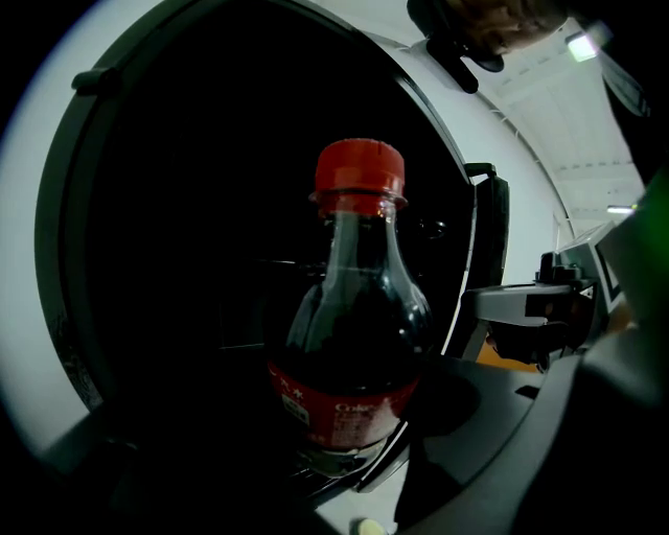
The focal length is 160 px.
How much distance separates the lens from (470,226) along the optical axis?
184mm

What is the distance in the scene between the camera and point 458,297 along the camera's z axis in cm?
20.2
